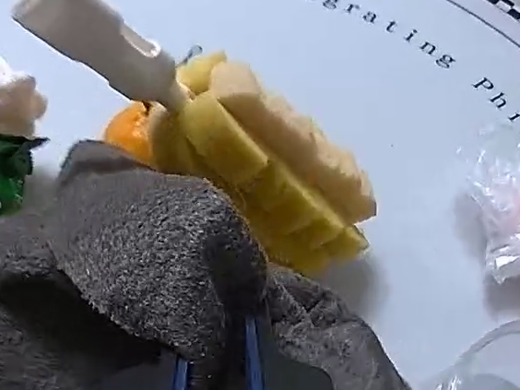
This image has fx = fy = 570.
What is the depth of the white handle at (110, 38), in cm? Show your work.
Actual span ≈ 1.7 cm
Edge pixels: (90, 67), (123, 21)
Apparent span = sqrt((123 - 90)^2 + (67 - 21)^2) = 57 px
Distance = focal length * actual span / apparent span = 570 * 1.7 / 57 = 17.0 cm
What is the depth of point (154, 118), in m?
0.197
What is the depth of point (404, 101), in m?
0.334
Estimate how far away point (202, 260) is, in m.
0.113
